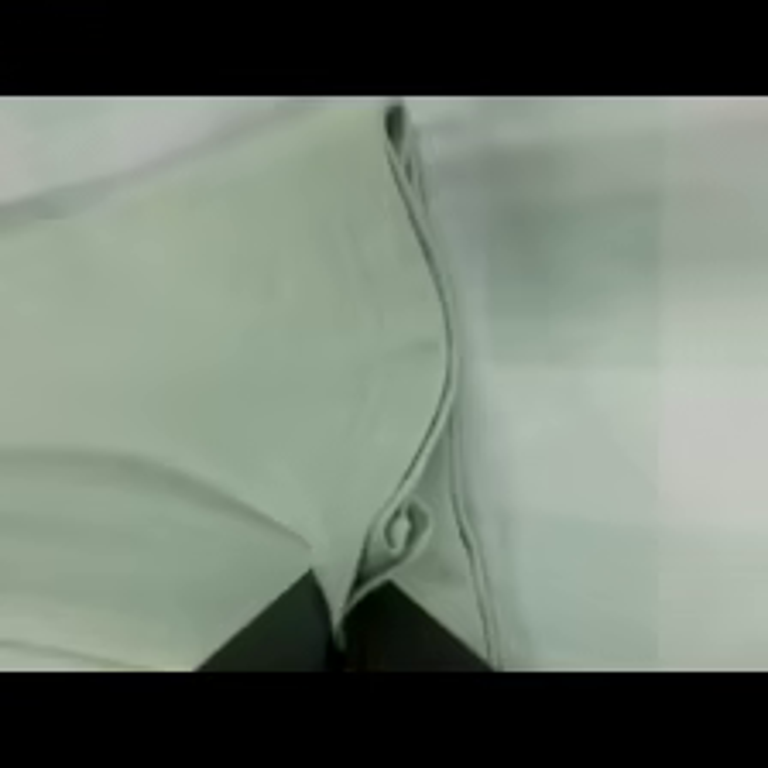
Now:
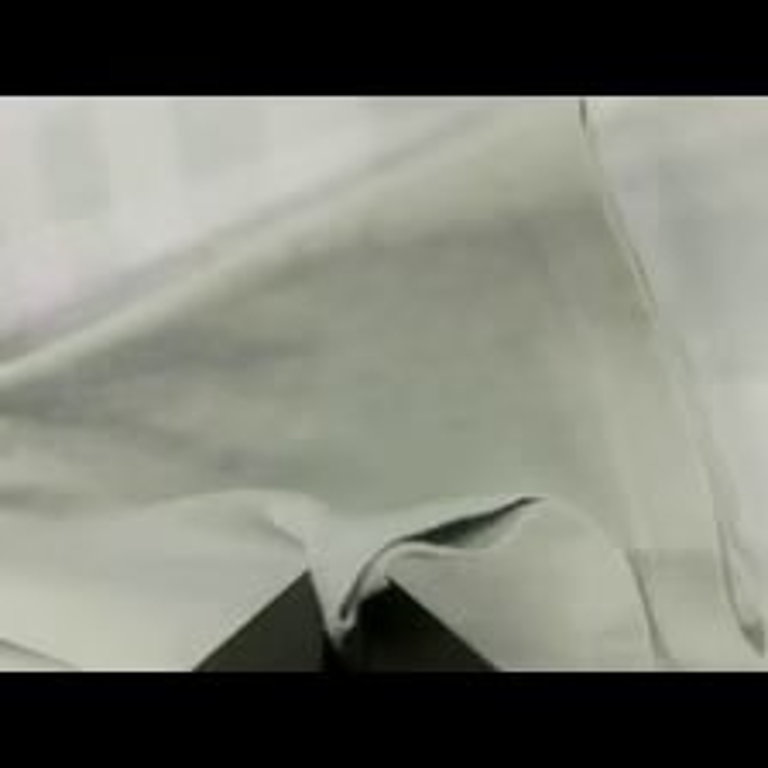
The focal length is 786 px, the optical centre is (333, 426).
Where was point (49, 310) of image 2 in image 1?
out of view
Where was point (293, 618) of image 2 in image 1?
on the gripper
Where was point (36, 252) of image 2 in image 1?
out of view
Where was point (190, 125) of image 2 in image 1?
out of view
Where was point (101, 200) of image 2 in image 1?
out of view
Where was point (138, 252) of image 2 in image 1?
out of view
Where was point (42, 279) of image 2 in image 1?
out of view
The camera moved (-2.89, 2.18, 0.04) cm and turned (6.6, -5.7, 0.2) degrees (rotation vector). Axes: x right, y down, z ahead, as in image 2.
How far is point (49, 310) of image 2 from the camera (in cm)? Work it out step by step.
In image 1: out of view, so can't triangulate
Estimated depth ≈ 35.2 cm
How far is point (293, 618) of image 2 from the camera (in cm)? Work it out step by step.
In image 1: it moves with the camera, so can't triangulate
Estimated depth ≈ 15.3 cm
